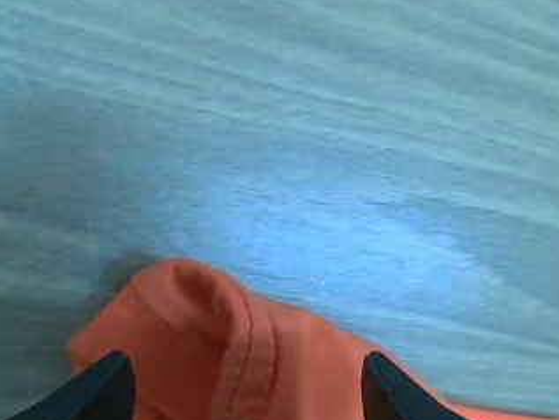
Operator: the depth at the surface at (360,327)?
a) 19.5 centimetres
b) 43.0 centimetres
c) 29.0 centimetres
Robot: a
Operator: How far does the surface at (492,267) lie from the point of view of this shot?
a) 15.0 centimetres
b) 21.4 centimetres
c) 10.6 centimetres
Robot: b
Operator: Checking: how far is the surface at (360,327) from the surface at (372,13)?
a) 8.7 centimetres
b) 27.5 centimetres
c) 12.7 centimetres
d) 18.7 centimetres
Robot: a
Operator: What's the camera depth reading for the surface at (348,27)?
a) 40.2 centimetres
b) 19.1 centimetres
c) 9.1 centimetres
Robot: b
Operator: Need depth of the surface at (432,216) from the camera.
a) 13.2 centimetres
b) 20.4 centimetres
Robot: b
